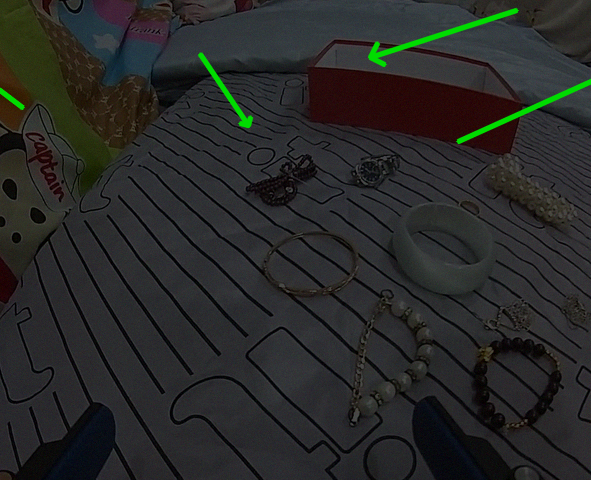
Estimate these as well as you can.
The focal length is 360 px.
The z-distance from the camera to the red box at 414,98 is 34.2 cm.
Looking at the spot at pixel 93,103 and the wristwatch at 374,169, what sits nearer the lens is the wristwatch at 374,169.
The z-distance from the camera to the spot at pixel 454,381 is 17.0 cm.
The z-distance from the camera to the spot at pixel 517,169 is 28.5 cm.
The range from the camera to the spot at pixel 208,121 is 40.7 cm.
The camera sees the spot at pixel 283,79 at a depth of 52.4 cm.
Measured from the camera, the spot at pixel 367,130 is 38.0 cm away.
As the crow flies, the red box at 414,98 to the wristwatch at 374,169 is 10.9 cm.
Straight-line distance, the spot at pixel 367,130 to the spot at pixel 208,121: 18.2 cm.
